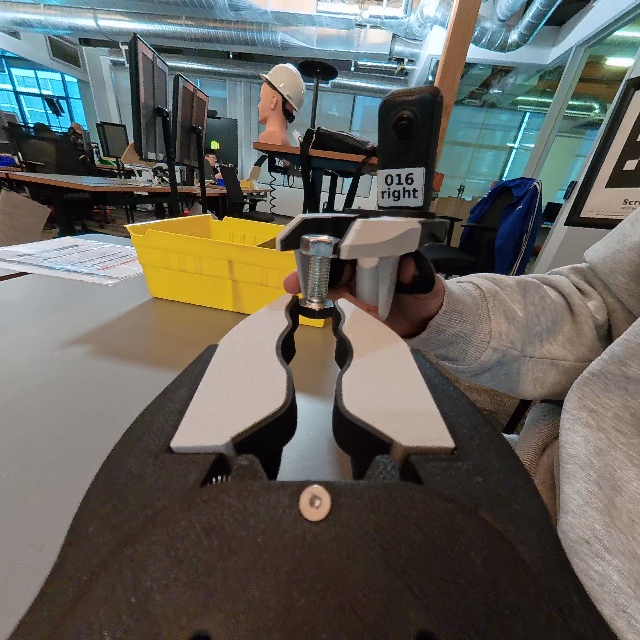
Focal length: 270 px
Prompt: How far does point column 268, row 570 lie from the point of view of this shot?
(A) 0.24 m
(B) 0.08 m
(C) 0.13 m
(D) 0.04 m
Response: (D)

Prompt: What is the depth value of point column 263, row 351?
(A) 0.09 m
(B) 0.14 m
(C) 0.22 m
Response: (A)

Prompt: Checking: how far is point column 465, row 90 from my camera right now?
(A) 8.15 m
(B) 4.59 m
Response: (B)

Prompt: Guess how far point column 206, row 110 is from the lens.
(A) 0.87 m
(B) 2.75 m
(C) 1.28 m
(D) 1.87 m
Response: (C)

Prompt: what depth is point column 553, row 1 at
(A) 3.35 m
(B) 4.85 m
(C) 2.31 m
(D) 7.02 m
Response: (C)

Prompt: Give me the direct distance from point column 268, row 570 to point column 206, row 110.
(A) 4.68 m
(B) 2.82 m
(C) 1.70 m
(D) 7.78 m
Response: (C)

